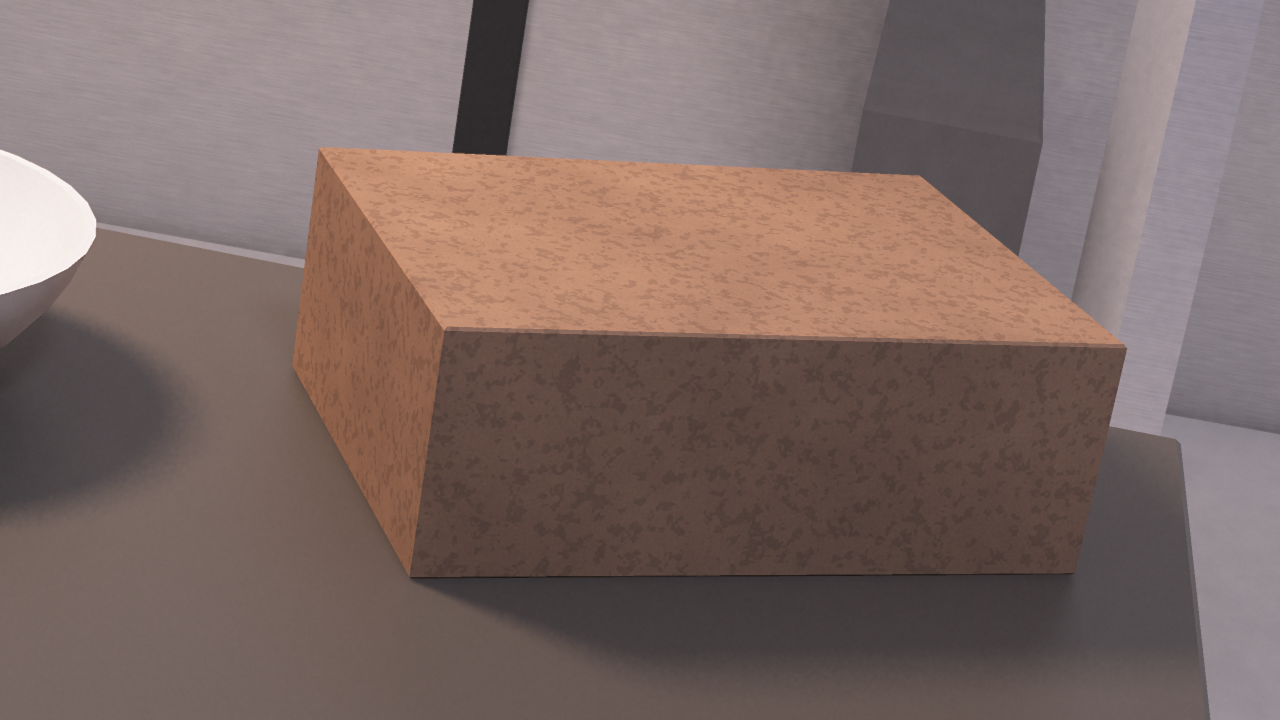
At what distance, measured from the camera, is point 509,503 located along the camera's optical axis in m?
0.727

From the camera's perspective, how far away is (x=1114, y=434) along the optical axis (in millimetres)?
899

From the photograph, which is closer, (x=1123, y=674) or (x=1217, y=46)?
(x=1123, y=674)

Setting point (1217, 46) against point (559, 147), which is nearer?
point (1217, 46)

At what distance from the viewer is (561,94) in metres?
2.953

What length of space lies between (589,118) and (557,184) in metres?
2.147

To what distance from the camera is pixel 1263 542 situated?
2.731 metres

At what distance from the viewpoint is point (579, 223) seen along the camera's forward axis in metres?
0.792

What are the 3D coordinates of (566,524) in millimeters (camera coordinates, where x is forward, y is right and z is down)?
(735, -19, 42)

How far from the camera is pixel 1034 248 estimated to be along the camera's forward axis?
296.5cm

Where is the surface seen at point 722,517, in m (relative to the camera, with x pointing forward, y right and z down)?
(0.749, 0.021, 0.041)

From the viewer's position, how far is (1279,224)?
2933 mm

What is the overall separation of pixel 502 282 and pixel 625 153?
2238 mm

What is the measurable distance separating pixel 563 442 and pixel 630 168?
14.4 cm

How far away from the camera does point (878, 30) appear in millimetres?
2901

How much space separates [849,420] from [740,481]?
1.28 inches

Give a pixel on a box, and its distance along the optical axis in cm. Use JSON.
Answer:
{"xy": [693, 371], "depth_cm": 72.9}

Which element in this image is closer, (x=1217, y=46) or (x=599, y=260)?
(x=599, y=260)
